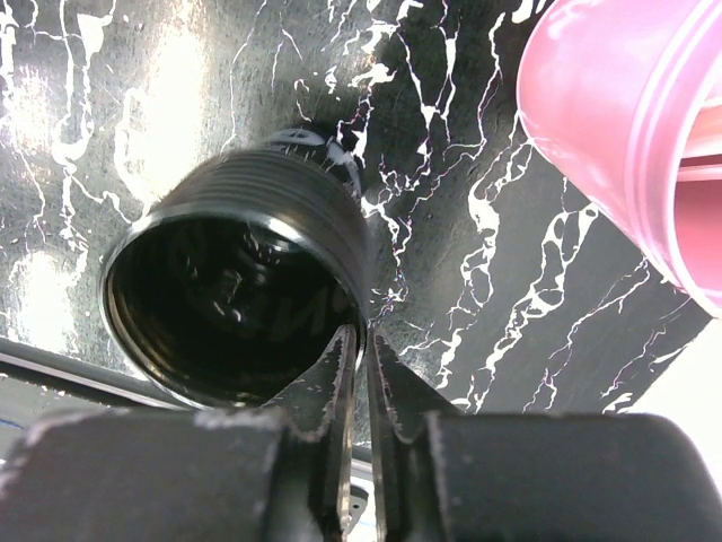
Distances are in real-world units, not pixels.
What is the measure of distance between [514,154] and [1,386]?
458 mm

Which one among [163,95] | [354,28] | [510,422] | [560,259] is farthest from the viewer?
[560,259]

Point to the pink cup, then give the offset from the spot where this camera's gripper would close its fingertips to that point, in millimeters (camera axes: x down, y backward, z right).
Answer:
(632,147), offset (-54, 32, 73)

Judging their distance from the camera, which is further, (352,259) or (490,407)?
(490,407)

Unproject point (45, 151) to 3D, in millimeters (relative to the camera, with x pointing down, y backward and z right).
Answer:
(-78, -276, -202)

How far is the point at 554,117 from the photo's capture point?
0.612 feet

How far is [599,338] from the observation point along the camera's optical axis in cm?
31.2

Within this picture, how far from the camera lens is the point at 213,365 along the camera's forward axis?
0.18 m

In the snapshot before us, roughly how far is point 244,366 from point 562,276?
0.701ft

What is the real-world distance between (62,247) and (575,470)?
36.4 centimetres

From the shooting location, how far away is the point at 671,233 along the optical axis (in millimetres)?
110

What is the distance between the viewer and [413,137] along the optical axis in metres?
0.25

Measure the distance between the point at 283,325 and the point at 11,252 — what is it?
0.825ft

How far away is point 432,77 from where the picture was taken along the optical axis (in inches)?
9.38

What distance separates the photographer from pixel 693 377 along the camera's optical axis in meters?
0.32

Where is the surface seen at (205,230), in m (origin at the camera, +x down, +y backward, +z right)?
(-0.018, -0.181, -0.065)

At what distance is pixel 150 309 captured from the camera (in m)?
0.17

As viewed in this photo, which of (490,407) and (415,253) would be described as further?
(490,407)
